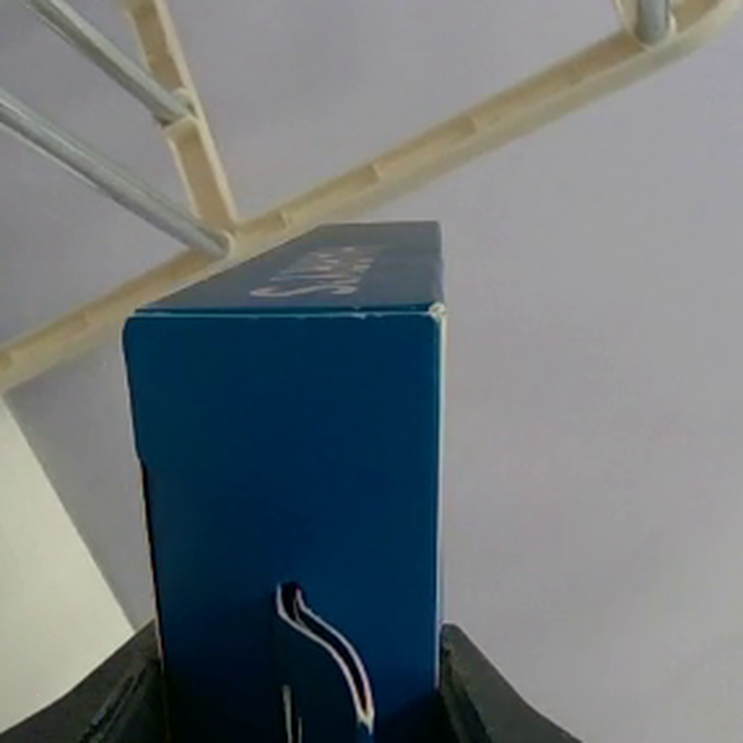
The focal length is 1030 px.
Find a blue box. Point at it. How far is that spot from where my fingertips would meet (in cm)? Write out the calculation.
Where the fingertips would meet: pixel (313, 638), depth ≈ 14.9 cm
Blue box: pixel (281, 377), depth ≈ 10.4 cm
Forward = object depth - fingertip depth = 10.4 - 14.9 = -4.5 cm
Right of the fingertips ≈ -0.2 cm
Down from the fingertips ≈ -3.2 cm
Total distance = √(forward² + right² + down²) = √((-4.5)² + (-0.2)² + (-3.2)²) = 5.5 cm
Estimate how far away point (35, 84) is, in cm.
54.8
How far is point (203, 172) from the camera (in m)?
0.38
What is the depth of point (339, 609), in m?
0.11
